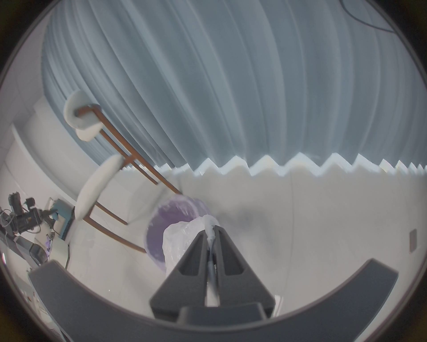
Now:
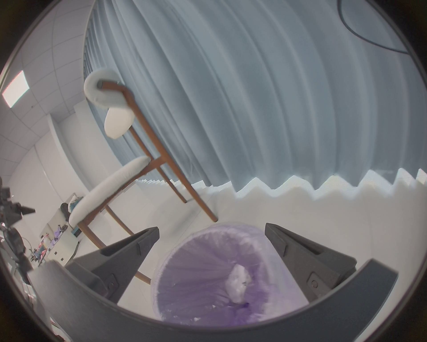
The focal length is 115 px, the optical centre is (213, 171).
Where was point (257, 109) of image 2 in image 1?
[198, 112]
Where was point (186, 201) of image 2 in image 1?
[157, 183]
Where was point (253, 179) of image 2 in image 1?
[206, 160]
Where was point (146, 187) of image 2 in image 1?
[120, 176]
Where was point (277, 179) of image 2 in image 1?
[222, 161]
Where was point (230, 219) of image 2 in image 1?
[190, 194]
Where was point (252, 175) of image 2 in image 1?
[205, 157]
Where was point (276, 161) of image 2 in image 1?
[218, 147]
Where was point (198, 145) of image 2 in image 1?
[159, 137]
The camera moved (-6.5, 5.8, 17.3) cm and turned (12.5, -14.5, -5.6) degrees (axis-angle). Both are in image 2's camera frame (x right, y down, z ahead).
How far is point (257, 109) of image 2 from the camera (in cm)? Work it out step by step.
In image 1: (198, 112)
Lens distortion: too large to triangulate
Estimated depth ≈ 34.4 cm
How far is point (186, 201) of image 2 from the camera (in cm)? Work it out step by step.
In image 1: (157, 183)
Lens distortion: small
Without the rotation = (157, 183) rotated by (-12.5, 14.5, 5.6) degrees = (186, 203)
Disparity in y = 203 − 201 = 2 px, too small to triangulate
Estimated depth ≈ 81.1 cm
